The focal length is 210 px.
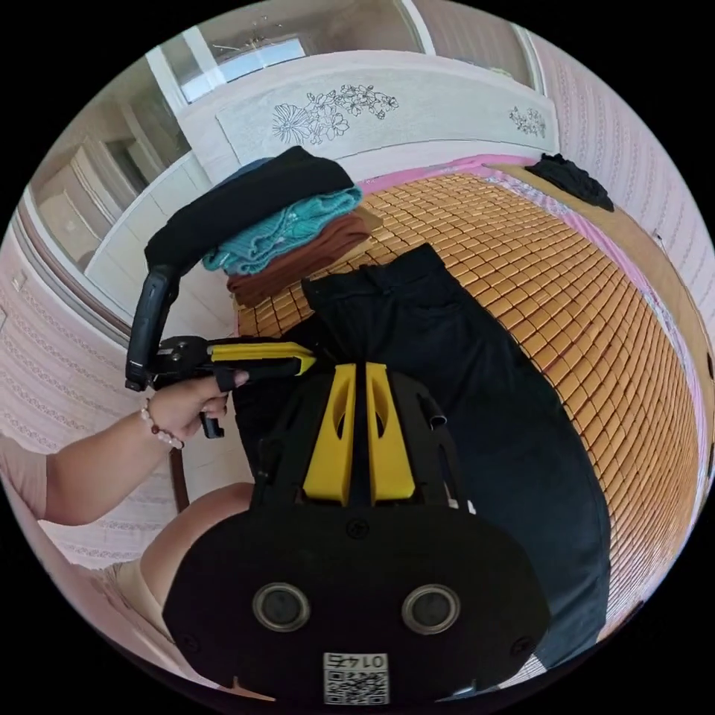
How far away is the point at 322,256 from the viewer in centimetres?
31.2

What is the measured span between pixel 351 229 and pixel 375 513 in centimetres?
36.2

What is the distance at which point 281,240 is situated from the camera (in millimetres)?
276

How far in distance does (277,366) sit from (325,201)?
250 millimetres

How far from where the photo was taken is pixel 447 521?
0.043m

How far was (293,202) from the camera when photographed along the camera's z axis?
0.230 m

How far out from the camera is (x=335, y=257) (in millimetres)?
320

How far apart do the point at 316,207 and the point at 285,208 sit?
4.4 centimetres

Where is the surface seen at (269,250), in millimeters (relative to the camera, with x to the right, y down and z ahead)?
(-133, -175, 279)

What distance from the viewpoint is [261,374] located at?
7.35 inches

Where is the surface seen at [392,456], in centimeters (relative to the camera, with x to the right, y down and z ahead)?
(1.3, 3.2, 6.9)

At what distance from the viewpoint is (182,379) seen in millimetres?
159

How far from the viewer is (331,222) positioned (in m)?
0.282

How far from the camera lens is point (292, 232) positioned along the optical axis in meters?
0.269

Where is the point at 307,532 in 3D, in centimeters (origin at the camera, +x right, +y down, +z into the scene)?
(-1.3, 4.3, 4.2)

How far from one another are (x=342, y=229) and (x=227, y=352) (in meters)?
0.257

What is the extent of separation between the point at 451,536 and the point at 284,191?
350mm

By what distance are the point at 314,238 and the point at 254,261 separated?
10.0 cm
